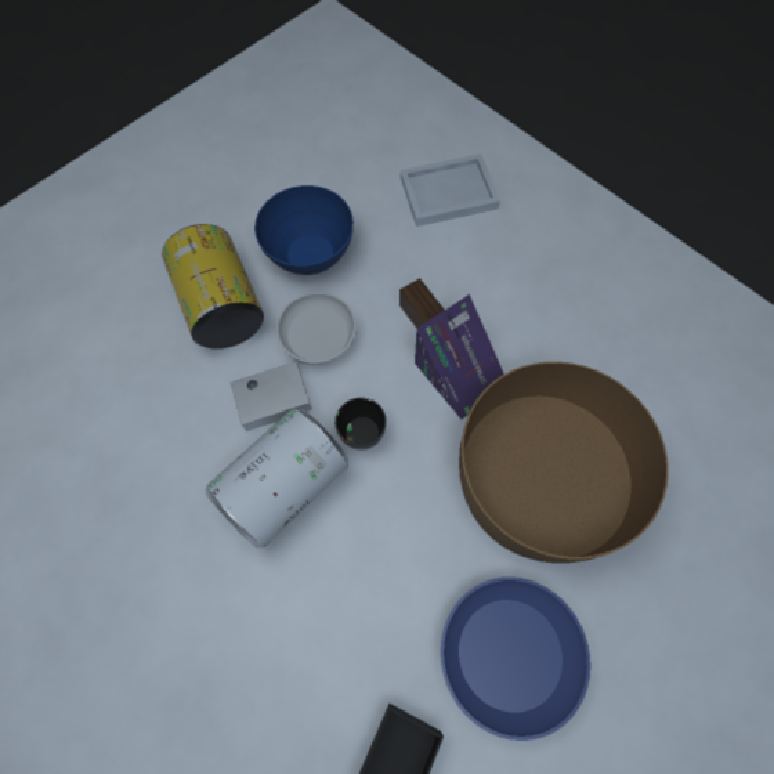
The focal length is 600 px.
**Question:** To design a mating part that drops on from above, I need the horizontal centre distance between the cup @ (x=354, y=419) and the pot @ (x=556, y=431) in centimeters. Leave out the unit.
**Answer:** 18.0

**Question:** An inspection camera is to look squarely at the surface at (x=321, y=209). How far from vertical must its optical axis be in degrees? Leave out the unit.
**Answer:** 64

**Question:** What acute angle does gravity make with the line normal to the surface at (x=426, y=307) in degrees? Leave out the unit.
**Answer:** 0

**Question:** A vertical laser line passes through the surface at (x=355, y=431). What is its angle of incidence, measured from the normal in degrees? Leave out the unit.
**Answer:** 1

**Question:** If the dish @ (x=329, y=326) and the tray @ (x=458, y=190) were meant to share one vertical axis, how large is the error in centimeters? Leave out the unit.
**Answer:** 23.6

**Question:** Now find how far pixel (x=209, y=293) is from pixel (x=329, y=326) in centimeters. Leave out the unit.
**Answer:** 12.8

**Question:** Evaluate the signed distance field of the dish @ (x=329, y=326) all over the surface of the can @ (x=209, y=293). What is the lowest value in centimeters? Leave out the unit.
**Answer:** 1.3

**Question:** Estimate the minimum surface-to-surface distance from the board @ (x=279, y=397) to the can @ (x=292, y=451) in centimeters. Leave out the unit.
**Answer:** 1.3

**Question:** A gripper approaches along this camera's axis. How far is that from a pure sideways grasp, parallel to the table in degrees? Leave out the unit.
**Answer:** 67

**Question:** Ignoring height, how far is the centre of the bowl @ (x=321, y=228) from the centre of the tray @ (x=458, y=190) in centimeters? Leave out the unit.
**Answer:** 17.9

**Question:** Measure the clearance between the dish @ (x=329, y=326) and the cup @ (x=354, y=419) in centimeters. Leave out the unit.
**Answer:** 5.5

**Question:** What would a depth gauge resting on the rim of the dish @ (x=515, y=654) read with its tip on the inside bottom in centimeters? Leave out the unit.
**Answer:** 2.1

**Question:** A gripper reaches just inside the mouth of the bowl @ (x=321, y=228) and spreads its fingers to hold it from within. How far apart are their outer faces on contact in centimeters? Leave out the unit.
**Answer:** 10.0

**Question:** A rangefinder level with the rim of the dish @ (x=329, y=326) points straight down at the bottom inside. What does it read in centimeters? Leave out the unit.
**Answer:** 1.6

